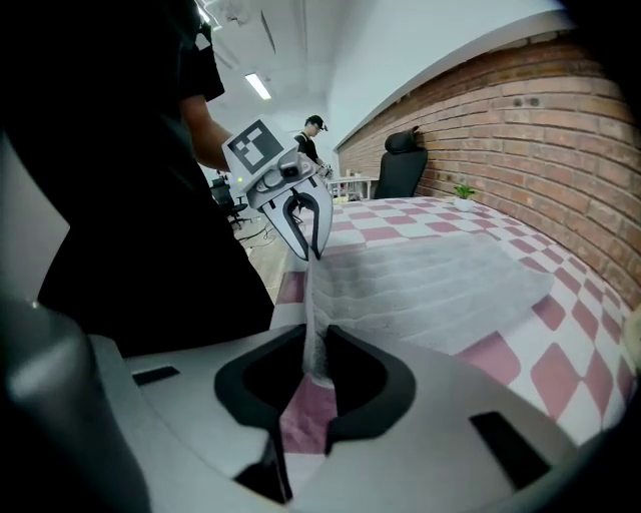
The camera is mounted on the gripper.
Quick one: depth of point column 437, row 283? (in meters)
0.157 m
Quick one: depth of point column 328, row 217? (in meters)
0.199 m
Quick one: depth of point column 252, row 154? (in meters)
0.153 m
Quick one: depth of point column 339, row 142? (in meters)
2.807 m
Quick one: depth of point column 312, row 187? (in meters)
0.195 m
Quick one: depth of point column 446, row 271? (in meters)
0.168 m
